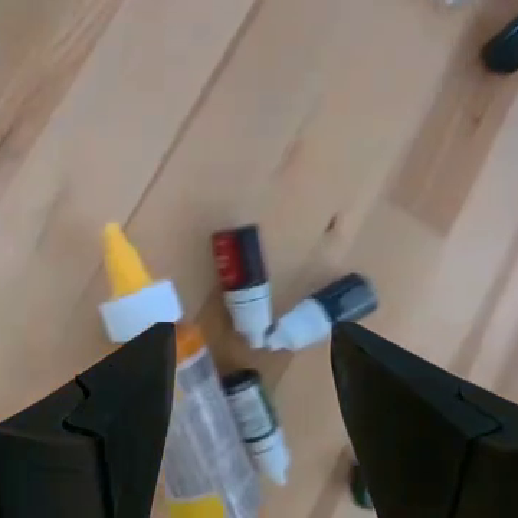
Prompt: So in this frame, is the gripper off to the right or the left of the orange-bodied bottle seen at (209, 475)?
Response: right

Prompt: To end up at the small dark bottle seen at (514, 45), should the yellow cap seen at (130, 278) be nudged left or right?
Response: right

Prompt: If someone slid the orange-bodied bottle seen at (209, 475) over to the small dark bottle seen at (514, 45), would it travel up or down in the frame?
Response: up

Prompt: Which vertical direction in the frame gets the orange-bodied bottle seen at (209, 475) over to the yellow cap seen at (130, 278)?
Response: up

